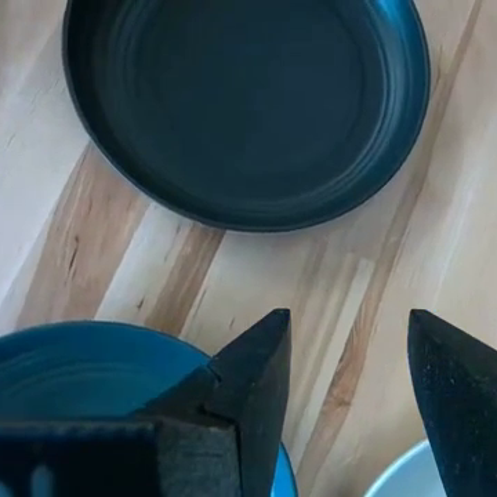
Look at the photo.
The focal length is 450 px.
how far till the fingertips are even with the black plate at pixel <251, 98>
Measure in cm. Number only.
17.8

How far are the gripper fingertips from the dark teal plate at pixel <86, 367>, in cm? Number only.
16.8

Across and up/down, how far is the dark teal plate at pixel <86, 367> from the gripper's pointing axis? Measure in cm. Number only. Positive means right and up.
[-12.3, -7.2]

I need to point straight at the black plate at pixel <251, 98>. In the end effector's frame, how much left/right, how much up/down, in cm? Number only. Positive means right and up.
[-4.8, 5.1]

